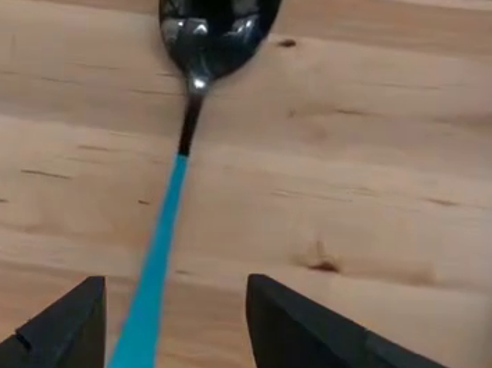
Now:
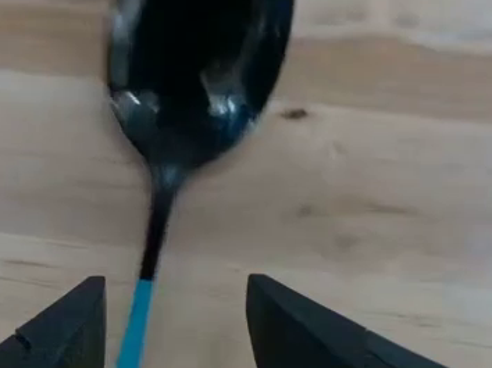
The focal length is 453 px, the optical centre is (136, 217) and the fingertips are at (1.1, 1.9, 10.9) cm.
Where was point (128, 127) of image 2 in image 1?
[172, 47]
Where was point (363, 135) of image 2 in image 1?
[335, 59]
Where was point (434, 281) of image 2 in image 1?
[381, 164]
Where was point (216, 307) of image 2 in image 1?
[230, 181]
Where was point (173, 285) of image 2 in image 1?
[200, 165]
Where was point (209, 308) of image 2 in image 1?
[225, 182]
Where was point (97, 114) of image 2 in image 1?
[149, 39]
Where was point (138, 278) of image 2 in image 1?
[176, 156]
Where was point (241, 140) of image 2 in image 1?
[249, 61]
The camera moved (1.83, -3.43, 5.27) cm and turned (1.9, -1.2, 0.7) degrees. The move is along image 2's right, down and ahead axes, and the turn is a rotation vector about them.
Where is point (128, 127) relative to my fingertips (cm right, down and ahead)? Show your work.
Match in image 1: (172, 47)
Lens distortion: small
Corrected for the turn = (172, 47) rotated by (-1.9, 1.2, -0.7) degrees = (179, 63)
Disparity in y = 63 − 127 = -64 px
Pixels from centre = 63 − 217 = -154 px
Depth = (focal length × move down − pixels from centre × move ahead) ÷ disparity = (453 × (-3.43) − (-154) × 5.27) ÷ (-64) = (-1553.79 − (-811.58)) ÷ (-64) = -742.21 ÷ (-64) = 11.6 cm
Right of the camera = (x − centre x) × depth ÷ focal length = (128 − 136) × 11.6 ÷ 453 = -0.2 cm
Down from the camera = (y − centre y) × depth ÷ focal length = (127 − 217) × 11.6 ÷ 453 = -2.3 cm
From the fingertips = (right, down, depth) − fingertips = (-0.2, -2.3, 11.6) − (1.1, 1.9, 10.9) = (-1.3, -4.2, 0.7) cm
Is that point where the fingertips would close? no
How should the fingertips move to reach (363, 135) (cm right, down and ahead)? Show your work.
Match in image 1: (335, 59)
Lens distortion: small
Corrected for the turn = (335, 59) rotated by (-1.9, 1.2, -0.7) degrees = (342, 72)
Disparity in y = 72 − 135 = -63 px
Pixels from centre = 72 − 217 = -145 px
Depth = (focal length × move down − pixels from centre × move ahead) ÷ disparity = (453 × (-3.43) − (-145) × 5.27) ÷ (-63) = (-1553.79 − (-764.15)) ÷ (-63) = -789.64 ÷ (-63) = 12.5 cm
Right of the camera = (x − centre x) × depth ÷ focal length = (363 − 136) × 12.5 ÷ 453 = 6.3 cm
Down from the camera = (y − centre y) × depth ÷ focal length = (135 − 217) × 12.5 ÷ 453 = -2.3 cm
From the fingertips = (right, down, depth) − fingertips = (6.3, -2.3, 12.5) − (1.1, 1.9, 10.9) = (5.2, -4.2, 1.6) cm
Is that point where the fingertips would close? no
